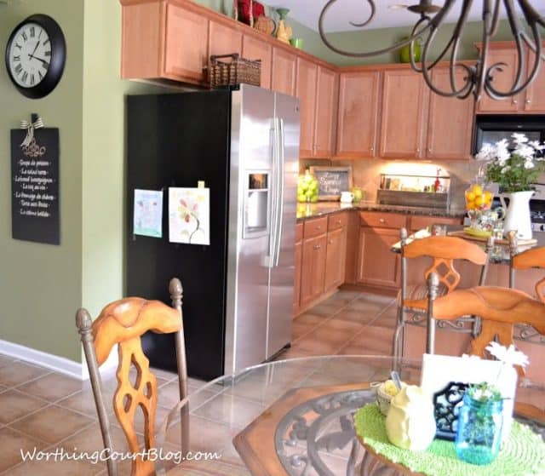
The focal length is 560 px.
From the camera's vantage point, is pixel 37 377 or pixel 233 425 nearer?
pixel 233 425

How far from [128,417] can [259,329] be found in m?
2.18

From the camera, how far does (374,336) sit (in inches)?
179

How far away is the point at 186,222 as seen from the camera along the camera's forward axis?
348 cm

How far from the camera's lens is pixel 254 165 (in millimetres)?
3438

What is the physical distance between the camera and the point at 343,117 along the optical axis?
6.10 m

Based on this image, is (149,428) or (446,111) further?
(446,111)

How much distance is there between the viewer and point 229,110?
129 inches

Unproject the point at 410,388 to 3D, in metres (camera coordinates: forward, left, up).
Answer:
(1.26, -0.31, -0.34)

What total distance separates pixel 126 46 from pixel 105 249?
1288mm

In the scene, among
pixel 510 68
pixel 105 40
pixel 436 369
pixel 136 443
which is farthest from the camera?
pixel 510 68

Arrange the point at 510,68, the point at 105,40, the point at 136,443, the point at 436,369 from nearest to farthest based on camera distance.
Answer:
the point at 436,369, the point at 136,443, the point at 105,40, the point at 510,68

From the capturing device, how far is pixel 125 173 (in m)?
3.69

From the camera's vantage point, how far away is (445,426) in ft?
4.35

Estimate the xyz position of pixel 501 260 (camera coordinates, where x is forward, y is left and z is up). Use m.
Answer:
(2.99, -1.22, -0.12)

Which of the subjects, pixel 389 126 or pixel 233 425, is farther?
pixel 389 126

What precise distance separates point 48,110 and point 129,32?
70cm

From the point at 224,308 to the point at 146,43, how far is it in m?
1.70

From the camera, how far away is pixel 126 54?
3529 mm

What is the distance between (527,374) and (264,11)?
140 inches

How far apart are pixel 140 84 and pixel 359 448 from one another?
9.64ft

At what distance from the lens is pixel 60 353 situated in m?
3.60

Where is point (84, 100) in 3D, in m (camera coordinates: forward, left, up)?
(3.32, 1.11, 0.82)
